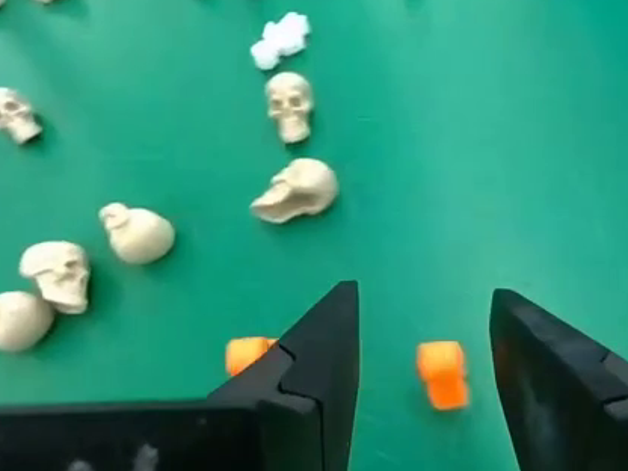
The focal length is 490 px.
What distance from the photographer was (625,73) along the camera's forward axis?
0.199 m

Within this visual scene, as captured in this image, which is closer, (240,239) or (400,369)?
(400,369)

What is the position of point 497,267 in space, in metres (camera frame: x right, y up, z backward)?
(0.067, -0.012, -0.171)

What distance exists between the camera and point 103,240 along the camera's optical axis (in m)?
0.222

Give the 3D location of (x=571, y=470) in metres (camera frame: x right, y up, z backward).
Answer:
(0.036, -0.033, -0.064)

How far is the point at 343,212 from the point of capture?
19.9cm

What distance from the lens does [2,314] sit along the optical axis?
0.641 ft

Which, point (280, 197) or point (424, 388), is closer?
point (424, 388)

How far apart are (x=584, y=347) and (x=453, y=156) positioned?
0.139 meters

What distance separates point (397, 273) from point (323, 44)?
135 mm

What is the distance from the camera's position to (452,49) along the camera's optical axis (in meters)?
0.228

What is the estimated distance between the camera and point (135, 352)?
192mm

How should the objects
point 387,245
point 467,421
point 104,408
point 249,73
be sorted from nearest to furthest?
point 104,408
point 467,421
point 387,245
point 249,73

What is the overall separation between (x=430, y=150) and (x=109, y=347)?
0.485 feet

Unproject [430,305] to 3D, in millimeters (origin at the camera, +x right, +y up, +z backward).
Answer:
(42, -25, -170)

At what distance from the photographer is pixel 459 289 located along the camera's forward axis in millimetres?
171

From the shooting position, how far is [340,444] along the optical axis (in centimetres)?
8.4

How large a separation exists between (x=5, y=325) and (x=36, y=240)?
0.048m

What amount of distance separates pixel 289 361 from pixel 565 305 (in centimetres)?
12.4

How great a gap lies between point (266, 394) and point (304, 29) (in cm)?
22.8

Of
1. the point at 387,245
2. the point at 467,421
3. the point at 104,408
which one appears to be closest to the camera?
the point at 104,408

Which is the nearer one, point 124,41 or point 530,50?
point 530,50

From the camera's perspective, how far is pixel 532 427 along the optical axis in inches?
3.02
